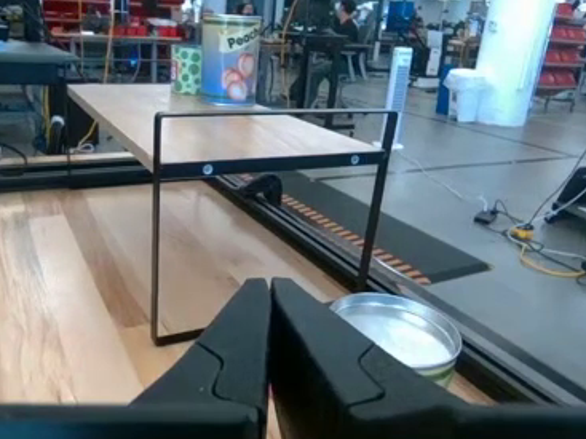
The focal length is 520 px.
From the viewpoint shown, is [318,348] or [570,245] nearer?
[318,348]

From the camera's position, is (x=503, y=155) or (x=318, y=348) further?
(x=503, y=155)

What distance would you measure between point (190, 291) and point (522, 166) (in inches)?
170.73

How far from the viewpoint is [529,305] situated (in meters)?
2.375

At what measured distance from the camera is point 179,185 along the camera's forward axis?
29.48 inches

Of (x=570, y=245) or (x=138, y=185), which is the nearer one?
(x=138, y=185)

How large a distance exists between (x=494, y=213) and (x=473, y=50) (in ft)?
6.311

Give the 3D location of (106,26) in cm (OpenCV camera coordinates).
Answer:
(-144.0, -149.1, 382.2)

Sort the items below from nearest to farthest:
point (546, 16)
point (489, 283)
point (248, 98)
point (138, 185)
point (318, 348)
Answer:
point (318, 348)
point (248, 98)
point (138, 185)
point (489, 283)
point (546, 16)

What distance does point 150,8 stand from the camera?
13.055 ft

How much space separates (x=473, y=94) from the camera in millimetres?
4435

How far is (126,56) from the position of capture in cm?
400.3

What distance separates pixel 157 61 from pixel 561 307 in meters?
3.243

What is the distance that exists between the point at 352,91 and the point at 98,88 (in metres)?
3.786

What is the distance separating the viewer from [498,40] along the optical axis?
424.0 cm

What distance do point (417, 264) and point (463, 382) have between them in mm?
2277

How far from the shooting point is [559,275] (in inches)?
106.83

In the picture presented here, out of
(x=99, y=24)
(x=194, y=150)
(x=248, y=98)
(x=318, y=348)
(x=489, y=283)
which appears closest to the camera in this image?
(x=318, y=348)

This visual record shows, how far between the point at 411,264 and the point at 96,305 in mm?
2308

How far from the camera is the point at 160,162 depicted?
33.7 centimetres

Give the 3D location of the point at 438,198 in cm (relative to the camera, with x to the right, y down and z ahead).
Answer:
(93.5, -13.8, 359.4)

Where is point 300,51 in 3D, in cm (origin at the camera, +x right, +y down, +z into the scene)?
(4.5, -124.8, 390.4)

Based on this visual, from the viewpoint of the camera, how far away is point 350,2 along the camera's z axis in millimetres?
4217
